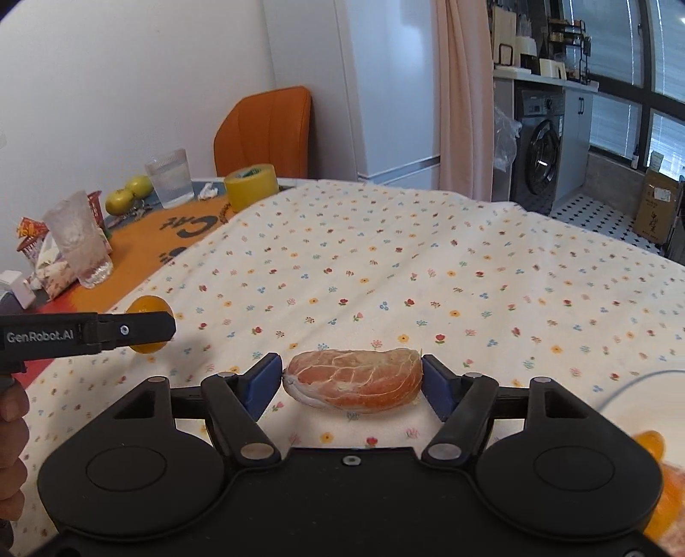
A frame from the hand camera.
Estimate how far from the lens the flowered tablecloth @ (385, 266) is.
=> 11.5 in
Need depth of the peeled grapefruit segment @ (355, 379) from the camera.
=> 4.7 in
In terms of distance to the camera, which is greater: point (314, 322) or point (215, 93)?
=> point (215, 93)
